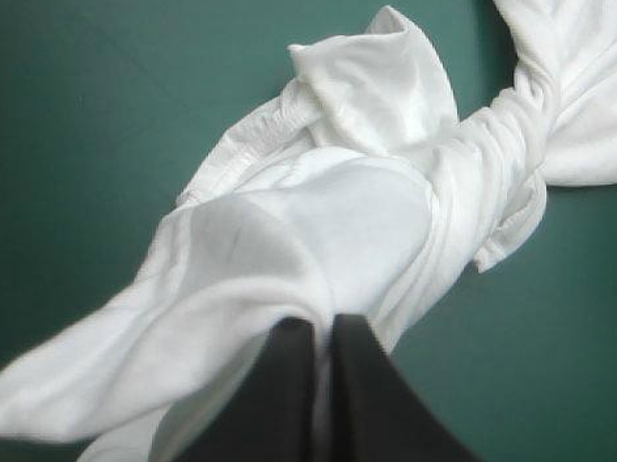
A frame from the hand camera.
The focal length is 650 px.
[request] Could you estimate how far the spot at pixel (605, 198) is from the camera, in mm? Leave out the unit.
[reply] 397
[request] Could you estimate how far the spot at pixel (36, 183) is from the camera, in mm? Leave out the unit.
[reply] 336
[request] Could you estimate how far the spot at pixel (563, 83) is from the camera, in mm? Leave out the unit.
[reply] 369
